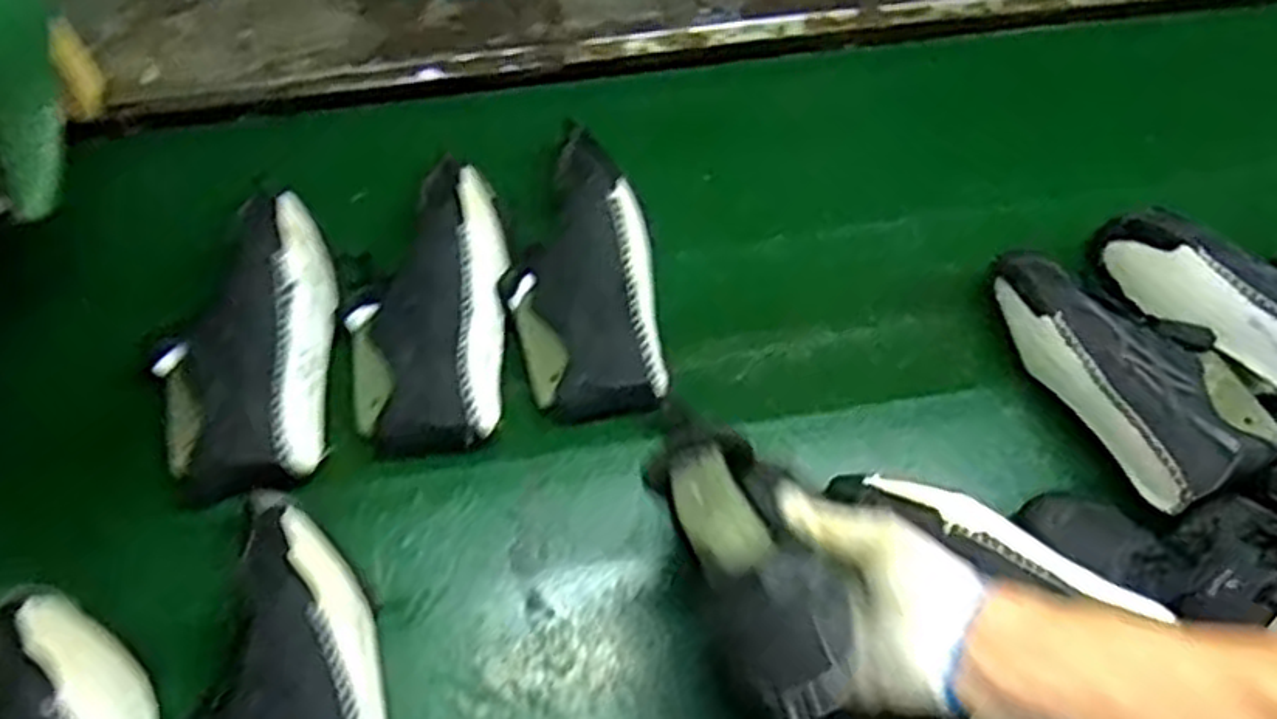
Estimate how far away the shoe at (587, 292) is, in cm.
88.4
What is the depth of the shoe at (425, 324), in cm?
86.0
